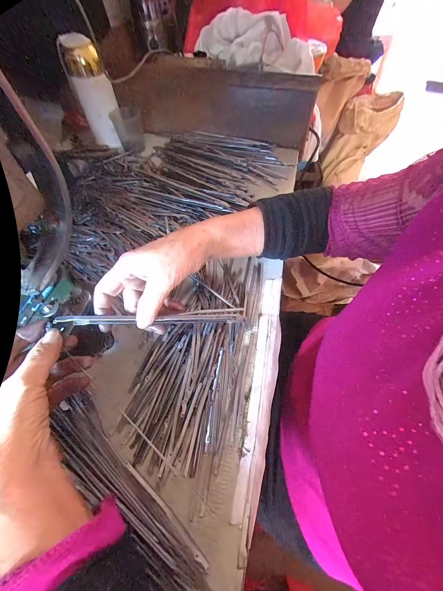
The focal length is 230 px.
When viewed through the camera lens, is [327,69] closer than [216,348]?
No

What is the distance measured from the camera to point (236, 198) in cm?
38.9

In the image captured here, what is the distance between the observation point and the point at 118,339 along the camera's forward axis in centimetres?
27.2

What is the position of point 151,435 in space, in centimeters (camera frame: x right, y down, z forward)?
(-6.4, 12.9, 21.5)

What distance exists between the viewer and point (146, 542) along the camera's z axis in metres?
0.175

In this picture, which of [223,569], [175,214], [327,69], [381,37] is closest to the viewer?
[223,569]

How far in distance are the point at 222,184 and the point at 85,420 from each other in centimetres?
38.5

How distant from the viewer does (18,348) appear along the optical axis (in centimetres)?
20.0

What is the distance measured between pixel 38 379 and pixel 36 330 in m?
0.060

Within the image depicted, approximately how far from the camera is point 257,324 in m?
0.279

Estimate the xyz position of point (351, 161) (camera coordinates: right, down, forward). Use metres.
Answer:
(0.849, -0.878, 1.535)

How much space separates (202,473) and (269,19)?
844mm

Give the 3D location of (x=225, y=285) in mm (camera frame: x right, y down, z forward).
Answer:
(6, -13, 308)

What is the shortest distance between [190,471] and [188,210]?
331mm

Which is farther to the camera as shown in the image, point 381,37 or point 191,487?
point 381,37

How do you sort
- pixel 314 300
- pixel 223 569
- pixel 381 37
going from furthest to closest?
1. pixel 381 37
2. pixel 314 300
3. pixel 223 569

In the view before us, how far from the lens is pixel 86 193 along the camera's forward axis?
390 mm

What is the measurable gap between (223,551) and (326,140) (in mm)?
1805

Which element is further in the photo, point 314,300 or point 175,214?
point 314,300

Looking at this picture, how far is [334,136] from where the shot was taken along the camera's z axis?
4.701ft

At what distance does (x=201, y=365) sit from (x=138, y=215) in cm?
25.5

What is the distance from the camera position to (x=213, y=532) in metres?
0.184

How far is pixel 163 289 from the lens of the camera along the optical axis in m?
0.219
